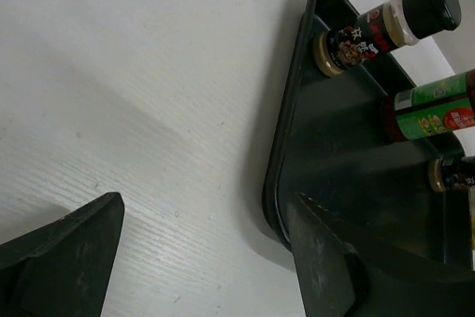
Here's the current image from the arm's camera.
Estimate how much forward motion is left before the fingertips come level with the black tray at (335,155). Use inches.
About 4.8 inches along the axis.
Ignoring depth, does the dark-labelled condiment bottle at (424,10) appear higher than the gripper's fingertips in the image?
Yes.
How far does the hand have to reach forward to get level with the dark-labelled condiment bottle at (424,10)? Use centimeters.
About 15.9 centimeters.
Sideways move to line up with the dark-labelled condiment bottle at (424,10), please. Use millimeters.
About 151 millimeters to the right.
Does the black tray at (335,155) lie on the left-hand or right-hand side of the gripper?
Right.
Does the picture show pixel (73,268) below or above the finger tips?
Pixel (73,268) appears below the finger tips in the picture.
